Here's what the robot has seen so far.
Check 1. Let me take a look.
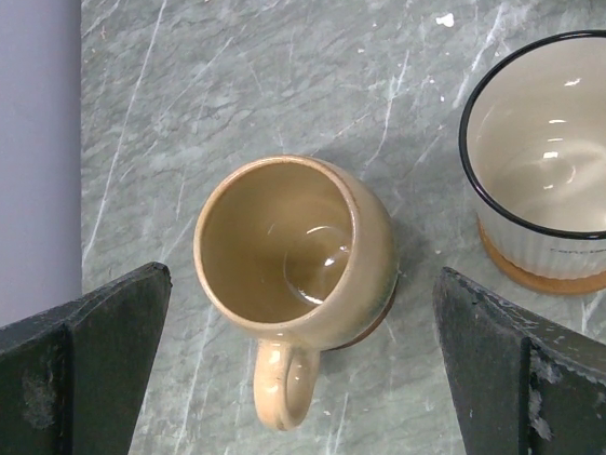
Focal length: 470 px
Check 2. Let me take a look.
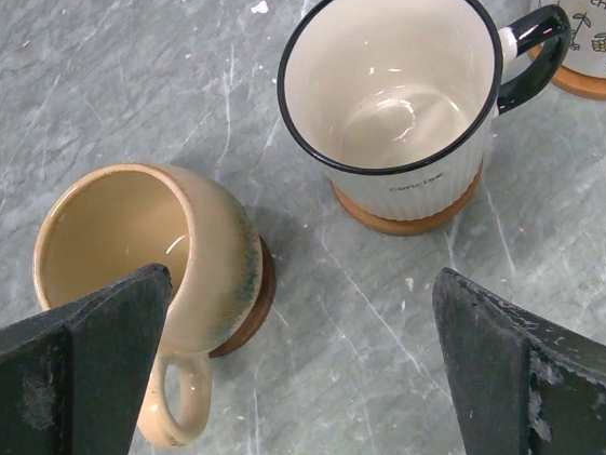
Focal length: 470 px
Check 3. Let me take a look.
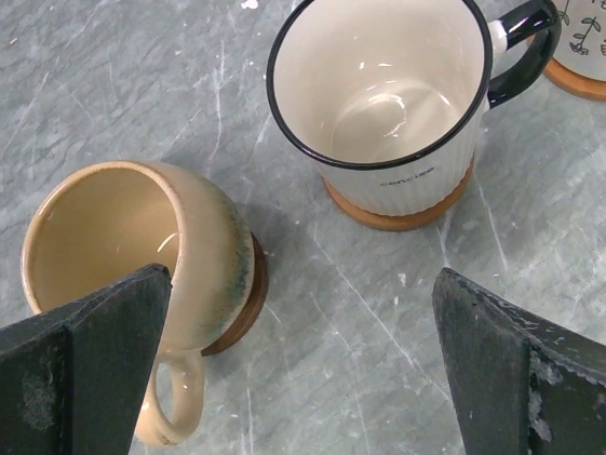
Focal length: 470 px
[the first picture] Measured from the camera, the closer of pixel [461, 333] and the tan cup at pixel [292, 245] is pixel [461, 333].
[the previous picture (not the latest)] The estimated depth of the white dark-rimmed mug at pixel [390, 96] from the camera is 245 mm.
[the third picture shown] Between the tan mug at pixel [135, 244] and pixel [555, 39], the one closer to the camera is pixel [555, 39].
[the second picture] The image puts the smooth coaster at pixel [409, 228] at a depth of 257 mm.
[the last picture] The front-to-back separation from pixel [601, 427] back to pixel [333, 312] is 210 mm.
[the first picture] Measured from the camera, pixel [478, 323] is 107 mm away.
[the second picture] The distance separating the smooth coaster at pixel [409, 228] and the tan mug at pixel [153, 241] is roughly 149 mm.
